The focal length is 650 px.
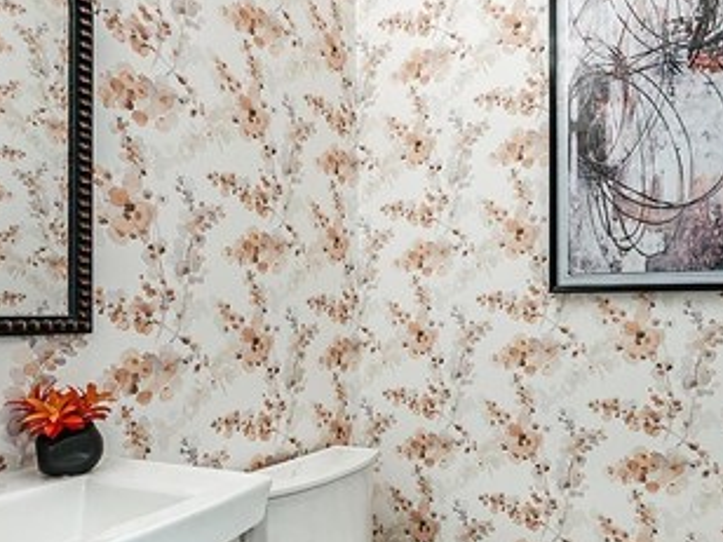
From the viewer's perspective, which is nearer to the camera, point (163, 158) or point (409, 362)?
point (163, 158)

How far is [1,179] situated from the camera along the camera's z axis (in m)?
1.29

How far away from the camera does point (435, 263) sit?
1.92 m

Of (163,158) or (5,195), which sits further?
(163,158)

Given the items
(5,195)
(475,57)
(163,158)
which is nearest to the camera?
(5,195)

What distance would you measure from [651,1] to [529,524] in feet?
4.64

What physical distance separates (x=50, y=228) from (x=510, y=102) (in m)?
1.16

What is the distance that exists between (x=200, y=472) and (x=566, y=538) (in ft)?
3.31

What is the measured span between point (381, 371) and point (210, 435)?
23.5 inches

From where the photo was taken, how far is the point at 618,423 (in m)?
1.57

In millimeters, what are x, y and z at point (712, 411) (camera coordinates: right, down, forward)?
(851, 341, 1433)

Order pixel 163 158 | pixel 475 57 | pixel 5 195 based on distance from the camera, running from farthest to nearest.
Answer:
1. pixel 475 57
2. pixel 163 158
3. pixel 5 195

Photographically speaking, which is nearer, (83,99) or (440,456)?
(83,99)

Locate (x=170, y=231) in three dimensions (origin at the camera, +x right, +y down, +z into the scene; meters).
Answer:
(-0.40, -0.08, 1.54)

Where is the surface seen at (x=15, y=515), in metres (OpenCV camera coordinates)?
(-0.53, 0.39, 1.12)

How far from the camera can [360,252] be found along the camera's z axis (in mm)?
2074

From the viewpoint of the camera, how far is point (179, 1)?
62.5 inches

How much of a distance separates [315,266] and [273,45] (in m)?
0.60

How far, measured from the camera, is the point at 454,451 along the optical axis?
185 cm

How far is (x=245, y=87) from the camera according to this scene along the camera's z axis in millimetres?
1726

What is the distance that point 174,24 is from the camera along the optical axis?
1.57 m

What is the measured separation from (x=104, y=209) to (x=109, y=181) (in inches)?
2.3

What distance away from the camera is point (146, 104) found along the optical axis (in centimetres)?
151
